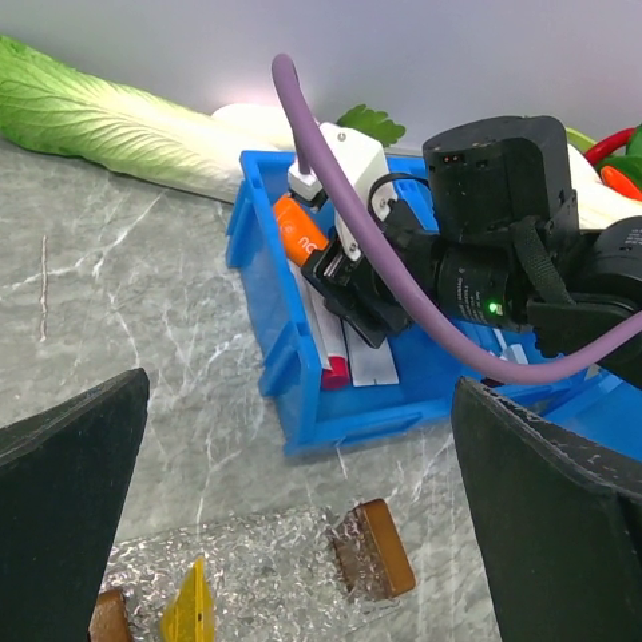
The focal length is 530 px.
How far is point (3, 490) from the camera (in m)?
0.08
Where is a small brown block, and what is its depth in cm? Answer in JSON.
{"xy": [367, 542], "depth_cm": 34.5}
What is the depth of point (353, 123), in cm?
60.9
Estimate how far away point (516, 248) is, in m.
0.27
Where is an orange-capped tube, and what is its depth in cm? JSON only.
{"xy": [301, 237], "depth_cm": 46.1}
